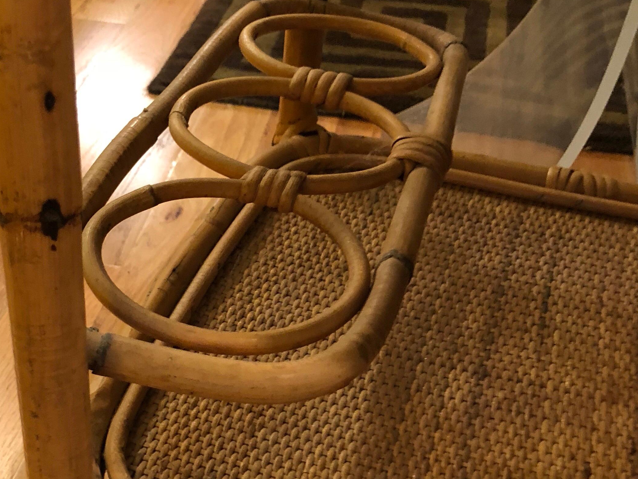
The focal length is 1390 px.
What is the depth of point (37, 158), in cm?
44.5
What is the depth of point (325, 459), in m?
0.606
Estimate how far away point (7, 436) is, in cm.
80.5
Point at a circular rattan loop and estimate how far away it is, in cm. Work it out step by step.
Location: (245, 194)
Edges: (84, 255), (370, 269)
Apparent size = sqrt((370 - 84)**2 + (269 - 255)**2) = 286 px
Real size ~ 11.5 cm
Depth = focal length * real size / apparent size = 1390 * 11.5 / 286 = 55.9 cm
